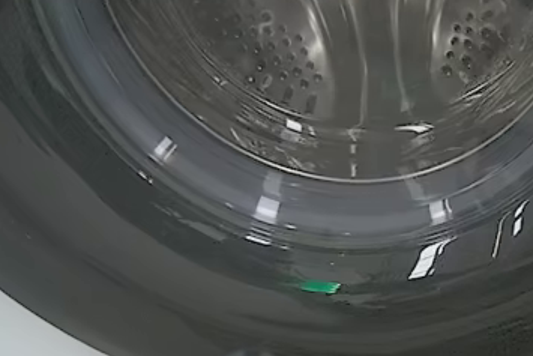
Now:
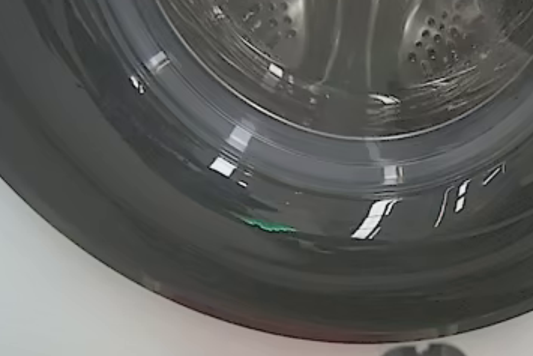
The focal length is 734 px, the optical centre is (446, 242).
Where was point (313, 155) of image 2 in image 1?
[350, 210]
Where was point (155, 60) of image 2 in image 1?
[160, 149]
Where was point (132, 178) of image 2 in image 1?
[167, 280]
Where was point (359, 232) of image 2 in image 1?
[414, 273]
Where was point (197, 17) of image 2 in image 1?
[207, 89]
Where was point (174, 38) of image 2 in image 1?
[183, 118]
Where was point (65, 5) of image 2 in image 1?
[51, 114]
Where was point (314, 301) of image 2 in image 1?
out of view
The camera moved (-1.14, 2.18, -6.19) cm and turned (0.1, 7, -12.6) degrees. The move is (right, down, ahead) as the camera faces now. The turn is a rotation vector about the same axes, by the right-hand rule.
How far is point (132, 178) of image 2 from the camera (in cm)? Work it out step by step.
Same point in image 1: (167, 280)
Lens distortion: small
Without the rotation = (167, 280) rotated by (-0.1, -7, 12.6) degrees = (58, 208)
Disparity in x = 58 − 132 = -74 px
Pixels from centre = 58 − 446 = -388 px
Depth = (focal length × move right − pixels from centre × move ahead) / disparity = (734 × (-1.14) − (-388) × (-6.19)) / (-74) = (-836.76 − 2401.72) / (-74) = -3238.48 / (-74) = 43.8 cm
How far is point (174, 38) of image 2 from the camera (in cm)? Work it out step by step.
Same point in image 1: (183, 118)
Lens distortion: small
Without the rotation = (183, 118) rotated by (-0.1, -7, 12.6) degrees = (113, 46)
Disparity in x = 113 − 174 = -61 px
Pixels from centre = 113 − 446 = -333 px
Depth = (focal length × move right − pixels from centre × move ahead) / disparity = (734 × (-1.14) − (-333) × (-6.19)) / (-61) = (-836.76 − 2061.27) / (-61) = -2898.03 / (-61) = 47.5 cm
